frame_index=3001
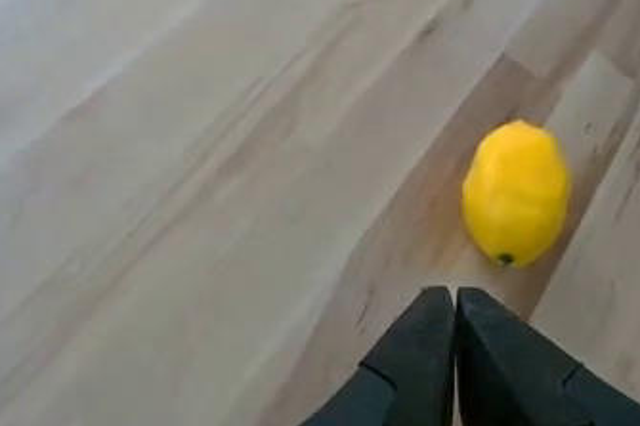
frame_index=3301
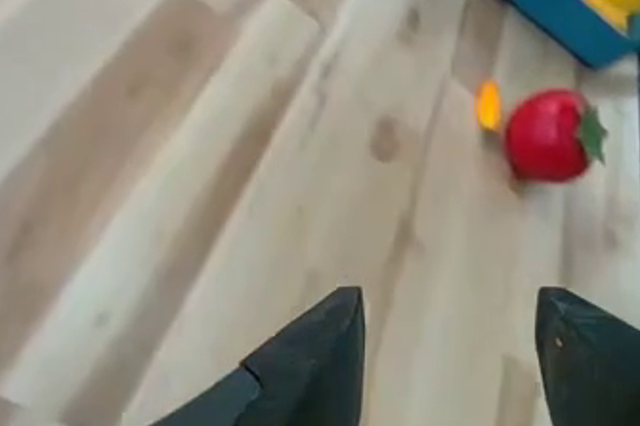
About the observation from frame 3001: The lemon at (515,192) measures 4.7 cm across.
